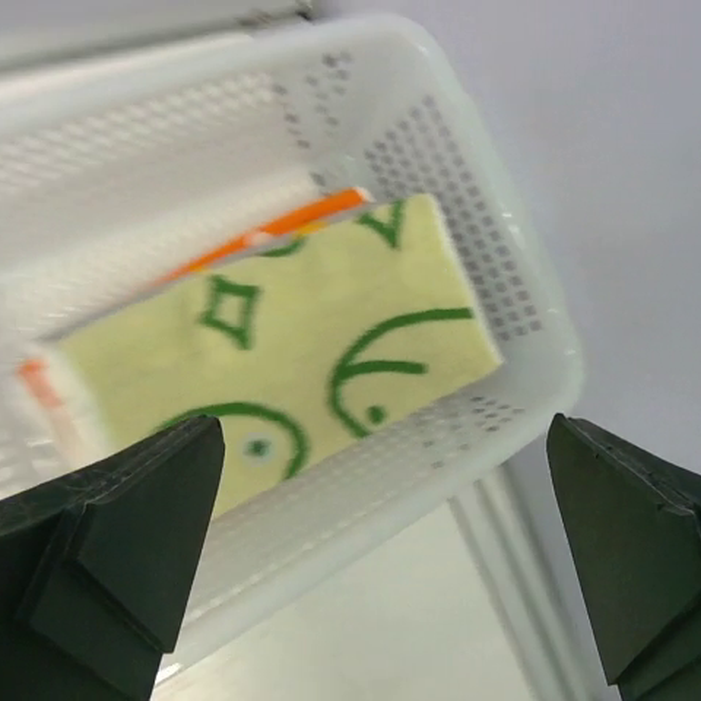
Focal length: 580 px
Robot, is the basket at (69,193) under 8 inches from your finger tips? Answer yes or no. No.
